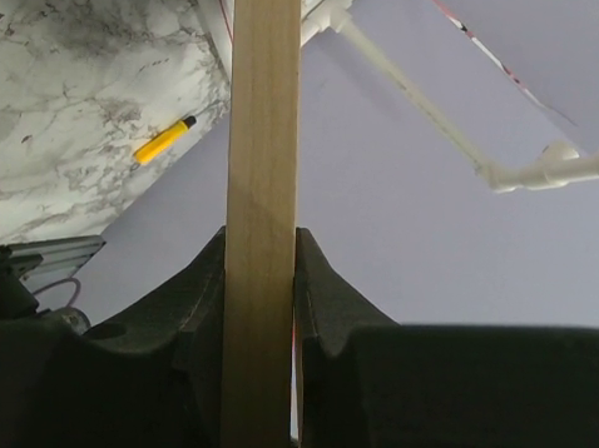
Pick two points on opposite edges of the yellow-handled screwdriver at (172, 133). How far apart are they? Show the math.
Physical span ≈ 9.9 cm
Edges: (136, 161), (193, 118)
Apparent span = √((193 − 136)² + (161 − 118)²) = 71 px
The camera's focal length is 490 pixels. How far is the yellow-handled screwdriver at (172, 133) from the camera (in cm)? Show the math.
Depth = focal length × physical span / apparent span = 490 × 9.9 / 71 = 68.3 cm
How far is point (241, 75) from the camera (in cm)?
10.9
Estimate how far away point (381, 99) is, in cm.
91.0
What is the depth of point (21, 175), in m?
0.45
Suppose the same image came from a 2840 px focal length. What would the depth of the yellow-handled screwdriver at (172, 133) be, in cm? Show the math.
Depth = focal length × physical span / apparent span = 2840 × 9.9 / 71 = 396.0 cm
